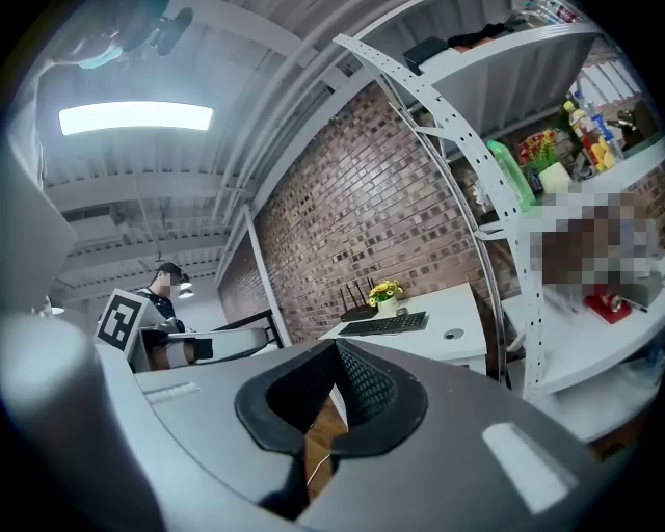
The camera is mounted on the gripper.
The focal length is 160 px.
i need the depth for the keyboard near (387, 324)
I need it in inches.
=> About 25 inches.
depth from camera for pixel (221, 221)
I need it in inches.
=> About 97 inches.
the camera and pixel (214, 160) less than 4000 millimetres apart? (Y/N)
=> Y.
